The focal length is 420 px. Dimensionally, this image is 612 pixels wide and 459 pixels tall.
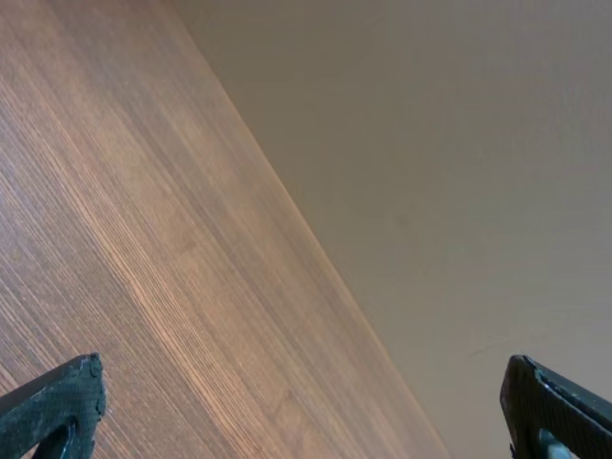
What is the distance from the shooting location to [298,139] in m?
0.623

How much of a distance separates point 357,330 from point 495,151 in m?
0.317

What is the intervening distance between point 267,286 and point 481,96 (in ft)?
1.219

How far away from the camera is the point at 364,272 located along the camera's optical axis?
2.128 feet

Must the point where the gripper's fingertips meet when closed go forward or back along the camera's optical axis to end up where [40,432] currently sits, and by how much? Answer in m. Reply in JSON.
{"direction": "back", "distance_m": 0.022}

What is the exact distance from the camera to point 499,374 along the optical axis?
63.3 cm

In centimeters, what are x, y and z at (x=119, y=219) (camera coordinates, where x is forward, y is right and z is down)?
(31.8, -14.4, -0.7)

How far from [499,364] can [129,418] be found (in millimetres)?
562

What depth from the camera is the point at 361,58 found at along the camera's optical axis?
56.9 cm

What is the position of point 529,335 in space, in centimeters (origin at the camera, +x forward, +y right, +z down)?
(60.5, 32.9, 15.7)

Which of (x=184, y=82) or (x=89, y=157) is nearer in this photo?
(x=89, y=157)

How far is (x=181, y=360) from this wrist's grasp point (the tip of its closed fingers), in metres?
0.234

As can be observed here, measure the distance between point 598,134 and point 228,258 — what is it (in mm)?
480

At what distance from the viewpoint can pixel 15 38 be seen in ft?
1.042

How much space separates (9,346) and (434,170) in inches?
20.42

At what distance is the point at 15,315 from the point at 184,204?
0.197 meters

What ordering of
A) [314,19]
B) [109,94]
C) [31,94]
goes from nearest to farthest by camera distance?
[31,94]
[109,94]
[314,19]

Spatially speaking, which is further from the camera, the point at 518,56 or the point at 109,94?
the point at 518,56

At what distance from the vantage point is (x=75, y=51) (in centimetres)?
37.2

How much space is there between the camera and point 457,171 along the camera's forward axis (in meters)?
0.574

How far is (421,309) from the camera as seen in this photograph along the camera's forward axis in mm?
640

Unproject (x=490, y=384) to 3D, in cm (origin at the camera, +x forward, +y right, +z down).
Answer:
(64.1, 28.7, 24.2)

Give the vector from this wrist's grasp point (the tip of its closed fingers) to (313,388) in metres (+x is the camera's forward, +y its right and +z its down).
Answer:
(0.339, 0.008, 0.133)

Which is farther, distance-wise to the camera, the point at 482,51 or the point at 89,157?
the point at 482,51

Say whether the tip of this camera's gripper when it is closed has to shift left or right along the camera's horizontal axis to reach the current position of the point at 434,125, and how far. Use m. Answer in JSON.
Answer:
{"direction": "right", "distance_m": 0.176}

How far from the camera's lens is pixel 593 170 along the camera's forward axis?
528 millimetres

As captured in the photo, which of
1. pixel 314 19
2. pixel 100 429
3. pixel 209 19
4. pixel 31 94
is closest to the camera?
pixel 100 429
